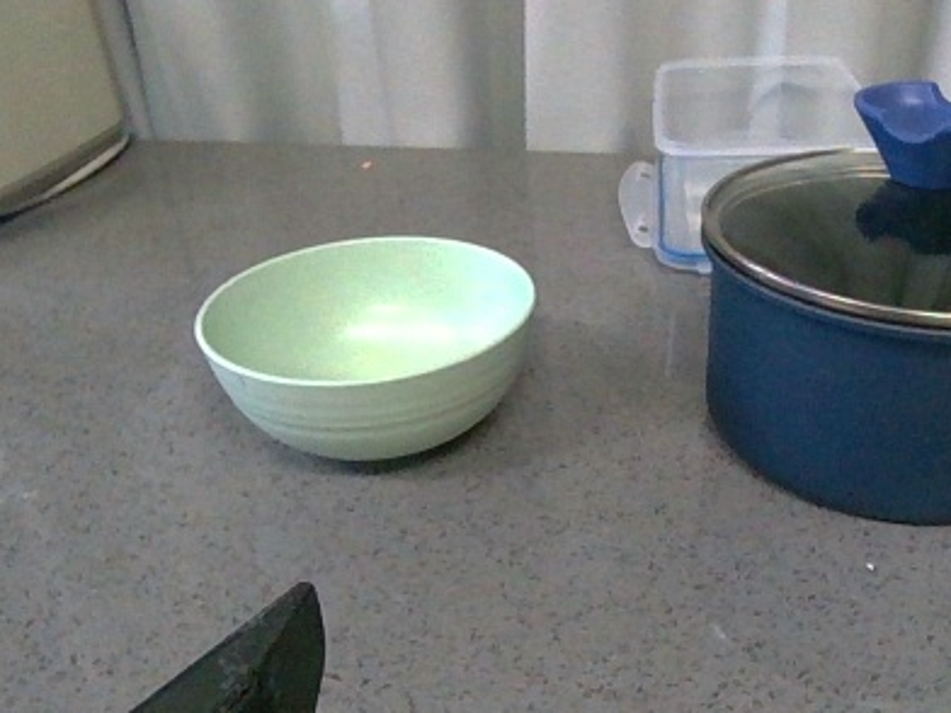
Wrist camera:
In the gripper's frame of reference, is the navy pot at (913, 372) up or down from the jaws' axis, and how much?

Down 0.085 m.

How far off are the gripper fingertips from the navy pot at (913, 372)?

0.240 m.

